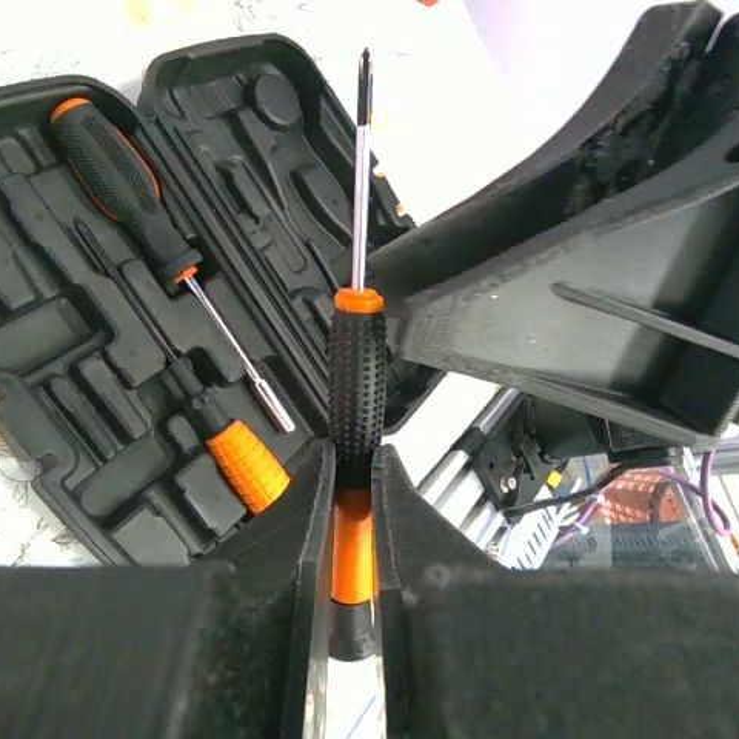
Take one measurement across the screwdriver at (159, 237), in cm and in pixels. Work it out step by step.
Real size ≈ 19.8 cm
Opposite edges: (63, 102), (294, 427)
Size in the image = √((294 - 63)² + (427 - 102)²) = 399 px
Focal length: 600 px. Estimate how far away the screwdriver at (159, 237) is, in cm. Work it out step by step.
Depth = focal length × real size / size in the image = 600 × 19.8 / 399 = 29.8 cm
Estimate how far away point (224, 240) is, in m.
0.32
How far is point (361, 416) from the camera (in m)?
0.13
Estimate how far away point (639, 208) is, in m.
0.12
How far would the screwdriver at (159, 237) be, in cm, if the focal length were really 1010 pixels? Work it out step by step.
Depth = focal length × real size / size in the image = 1010 × 19.8 / 399 = 50.1 cm
